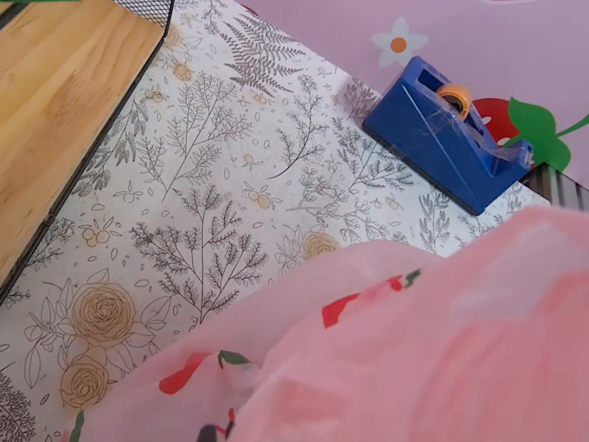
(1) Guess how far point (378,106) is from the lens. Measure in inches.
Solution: 17.4
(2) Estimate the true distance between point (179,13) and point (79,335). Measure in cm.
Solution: 33.6
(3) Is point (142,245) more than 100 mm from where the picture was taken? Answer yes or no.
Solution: Yes.
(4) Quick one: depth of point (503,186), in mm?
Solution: 442
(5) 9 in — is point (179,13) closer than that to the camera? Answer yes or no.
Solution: No.
